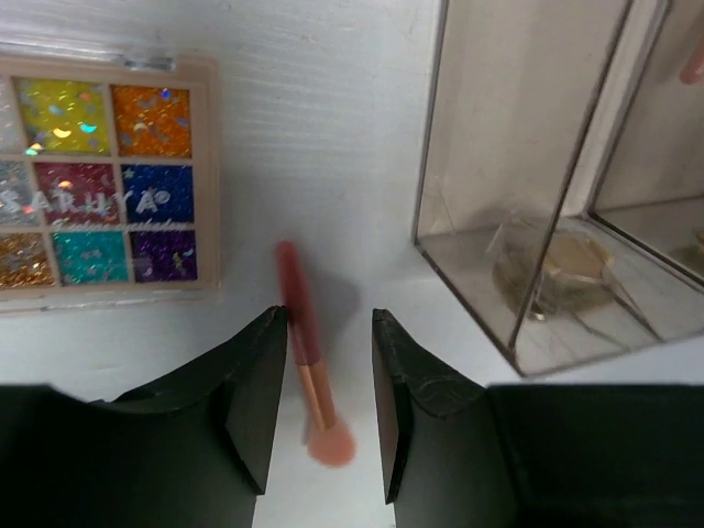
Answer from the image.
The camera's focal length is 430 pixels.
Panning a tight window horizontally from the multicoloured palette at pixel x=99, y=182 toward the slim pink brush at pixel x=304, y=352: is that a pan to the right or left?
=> right
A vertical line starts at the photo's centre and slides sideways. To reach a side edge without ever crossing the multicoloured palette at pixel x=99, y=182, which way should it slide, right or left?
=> right
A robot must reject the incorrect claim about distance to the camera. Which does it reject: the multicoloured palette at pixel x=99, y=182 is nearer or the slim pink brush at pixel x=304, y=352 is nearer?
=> the slim pink brush is nearer
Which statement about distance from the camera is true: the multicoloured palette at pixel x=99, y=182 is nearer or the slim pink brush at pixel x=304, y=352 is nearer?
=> the multicoloured palette is nearer
